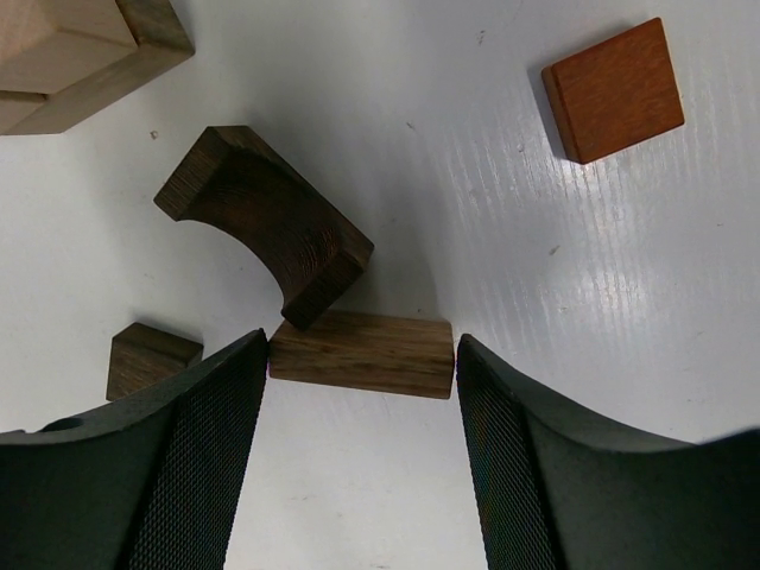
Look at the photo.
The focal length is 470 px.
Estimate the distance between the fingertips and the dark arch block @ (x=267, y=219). About 5.1cm.
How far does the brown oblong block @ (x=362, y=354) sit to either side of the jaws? 0.1cm right.
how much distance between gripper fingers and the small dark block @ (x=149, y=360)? About 8.3cm.
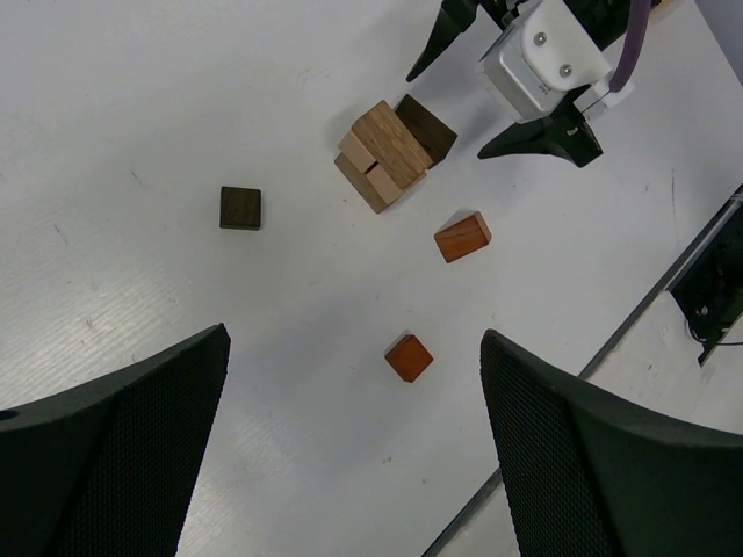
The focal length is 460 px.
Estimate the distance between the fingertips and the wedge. About 28.6cm.
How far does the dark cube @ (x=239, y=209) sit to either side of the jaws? 9.6cm left.
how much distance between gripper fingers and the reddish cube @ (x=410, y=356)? About 24.5cm.
